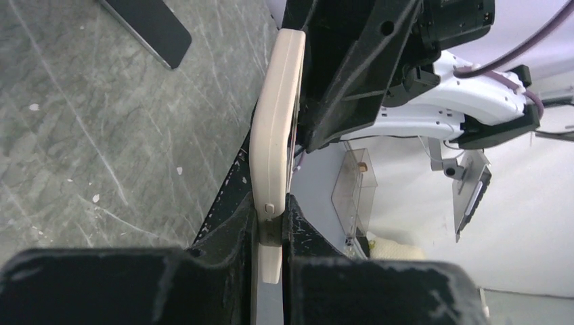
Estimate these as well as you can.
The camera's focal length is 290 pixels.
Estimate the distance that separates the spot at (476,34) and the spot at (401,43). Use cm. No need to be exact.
12 centimeters
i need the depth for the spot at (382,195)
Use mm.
1392 millimeters
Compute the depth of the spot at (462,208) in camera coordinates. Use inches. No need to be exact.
26 inches
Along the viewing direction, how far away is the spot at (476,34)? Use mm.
244 millimeters
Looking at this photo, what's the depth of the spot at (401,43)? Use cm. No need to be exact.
17 centimeters
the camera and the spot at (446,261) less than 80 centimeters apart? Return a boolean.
False
